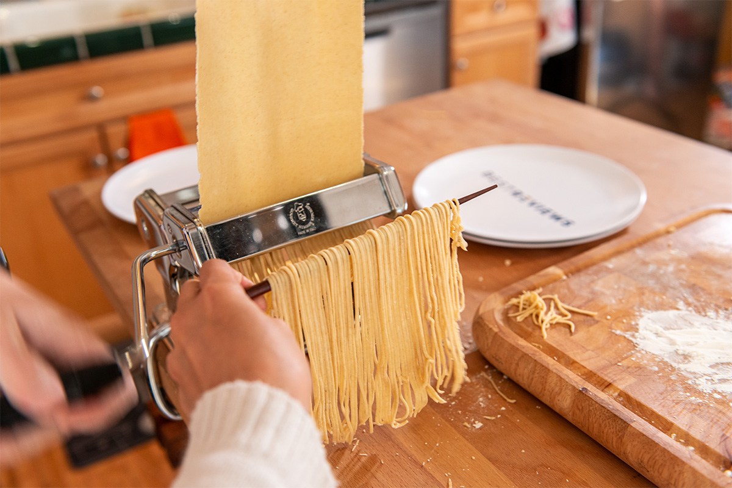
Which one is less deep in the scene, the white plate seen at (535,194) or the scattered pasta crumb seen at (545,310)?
scattered pasta crumb
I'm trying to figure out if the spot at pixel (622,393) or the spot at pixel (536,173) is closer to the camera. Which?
spot at pixel (622,393)
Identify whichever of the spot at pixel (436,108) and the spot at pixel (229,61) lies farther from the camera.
spot at pixel (436,108)
